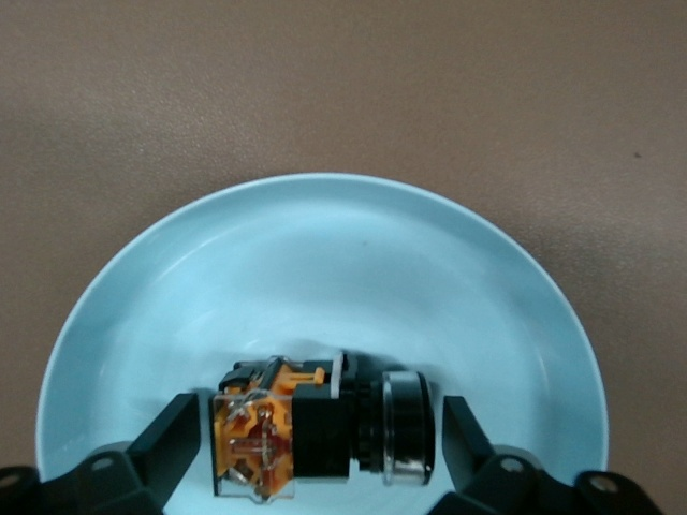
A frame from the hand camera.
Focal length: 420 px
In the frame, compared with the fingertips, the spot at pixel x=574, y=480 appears lower.
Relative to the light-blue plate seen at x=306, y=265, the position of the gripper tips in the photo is lower.
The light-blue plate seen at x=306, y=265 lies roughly 2.6 inches from the fingertips.
